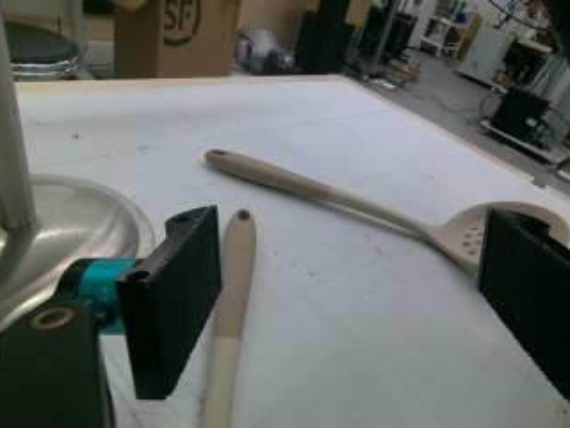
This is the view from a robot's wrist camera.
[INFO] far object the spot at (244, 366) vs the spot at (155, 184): the spot at (155, 184)
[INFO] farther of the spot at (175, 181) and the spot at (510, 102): the spot at (510, 102)
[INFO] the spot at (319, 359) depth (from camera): 226mm
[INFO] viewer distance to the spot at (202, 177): 351mm
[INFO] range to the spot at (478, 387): 235mm
